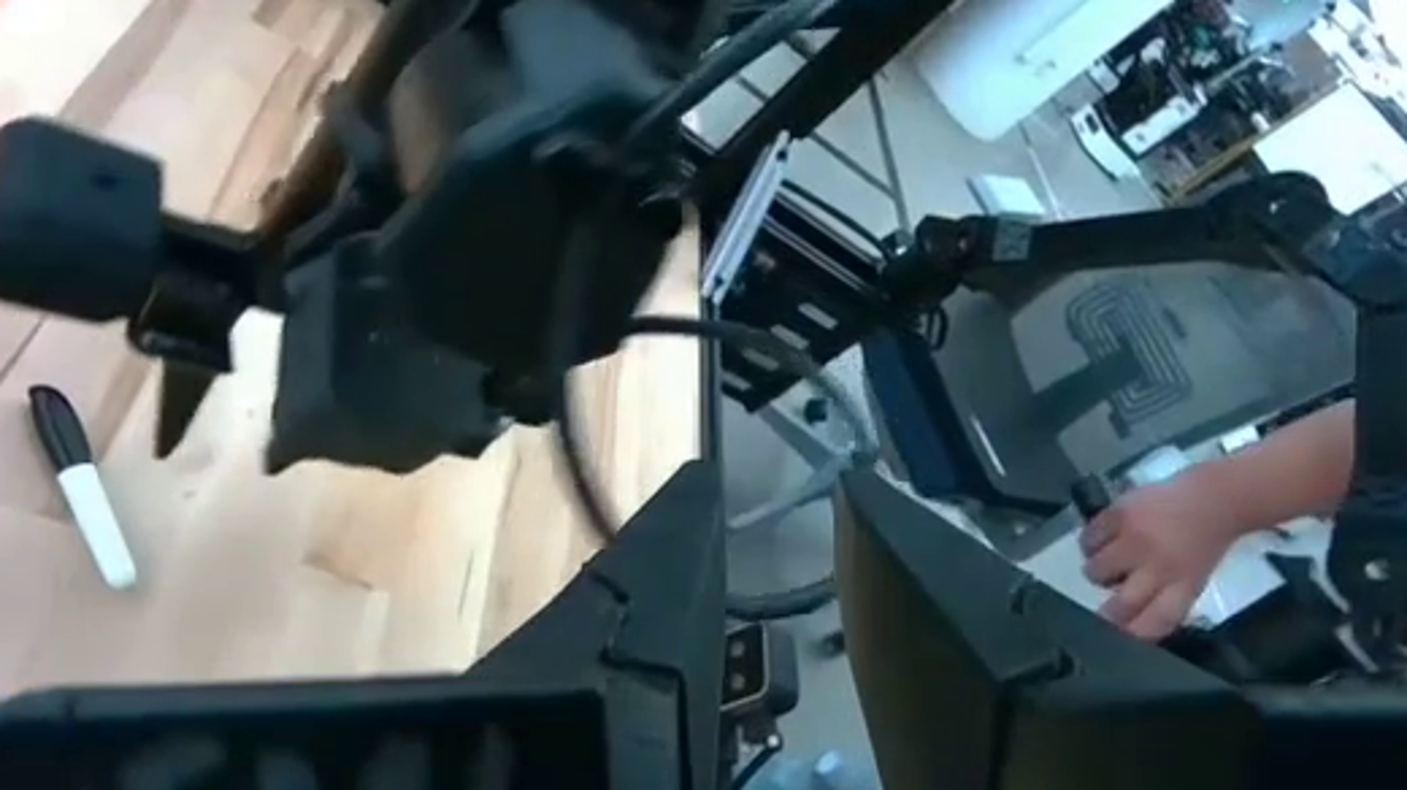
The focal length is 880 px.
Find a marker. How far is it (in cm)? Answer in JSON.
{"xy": [63, 439], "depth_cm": 34.5}
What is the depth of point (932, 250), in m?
0.859
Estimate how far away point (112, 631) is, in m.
0.325
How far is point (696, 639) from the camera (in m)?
0.067
